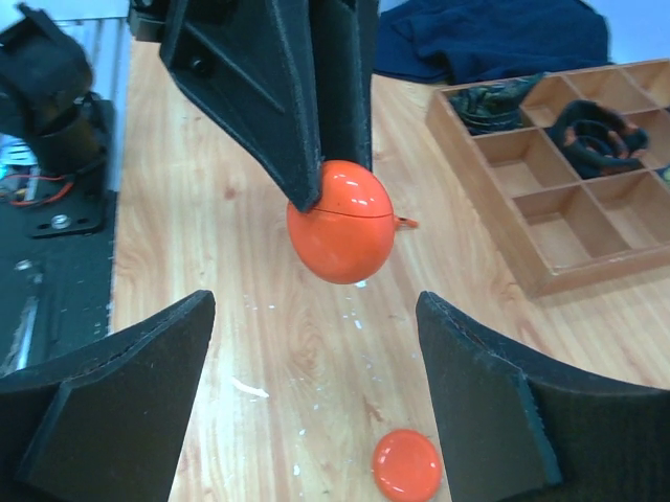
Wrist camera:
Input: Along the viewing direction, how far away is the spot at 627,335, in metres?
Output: Around 0.368 m.
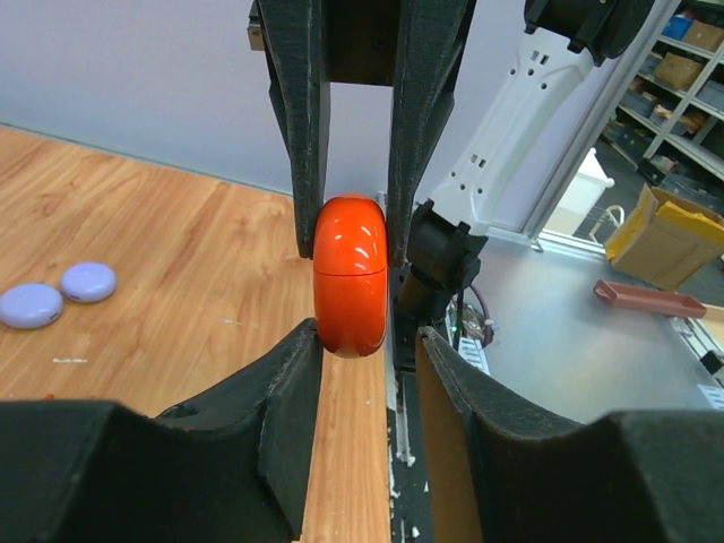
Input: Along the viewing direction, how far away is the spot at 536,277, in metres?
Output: Around 0.732 m.
